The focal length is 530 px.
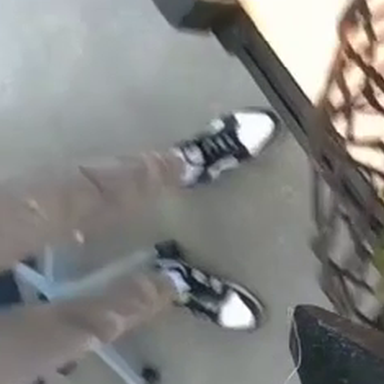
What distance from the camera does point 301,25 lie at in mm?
348

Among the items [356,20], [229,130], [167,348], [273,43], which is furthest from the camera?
[167,348]

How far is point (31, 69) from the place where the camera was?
1629mm

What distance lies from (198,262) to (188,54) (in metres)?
0.508

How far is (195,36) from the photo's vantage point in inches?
51.41

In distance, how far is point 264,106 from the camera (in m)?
1.232

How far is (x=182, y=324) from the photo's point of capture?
55.66 inches

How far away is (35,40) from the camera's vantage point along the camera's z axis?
1.611m

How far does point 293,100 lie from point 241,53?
0.159ft

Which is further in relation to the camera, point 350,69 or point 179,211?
point 179,211

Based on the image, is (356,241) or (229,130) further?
(229,130)

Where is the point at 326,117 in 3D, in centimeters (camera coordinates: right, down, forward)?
(5.4, -3.1, 24.1)

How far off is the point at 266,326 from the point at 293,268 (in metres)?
0.159

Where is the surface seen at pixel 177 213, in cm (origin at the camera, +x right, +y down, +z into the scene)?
(-4.3, 5.6, 138.0)

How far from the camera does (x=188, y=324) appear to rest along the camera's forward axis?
140.0 centimetres

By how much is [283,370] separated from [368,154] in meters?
1.087

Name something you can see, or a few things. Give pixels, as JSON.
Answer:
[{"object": "dark wire basket", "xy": [370, 84]}]

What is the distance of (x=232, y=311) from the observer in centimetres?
126.1
